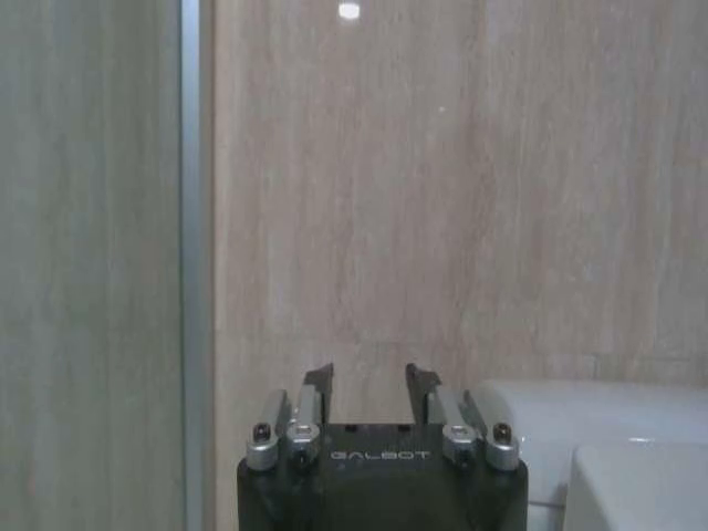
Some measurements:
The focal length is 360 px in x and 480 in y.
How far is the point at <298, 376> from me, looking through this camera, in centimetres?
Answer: 52.1 cm.
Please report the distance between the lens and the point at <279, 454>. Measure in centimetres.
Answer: 13.1 cm.
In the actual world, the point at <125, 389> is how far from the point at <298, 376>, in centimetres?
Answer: 24.0 cm.
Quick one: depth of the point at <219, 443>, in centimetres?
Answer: 53.2 cm.
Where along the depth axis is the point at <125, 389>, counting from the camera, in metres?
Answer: 0.500 m.
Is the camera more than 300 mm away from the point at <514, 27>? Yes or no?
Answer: Yes.
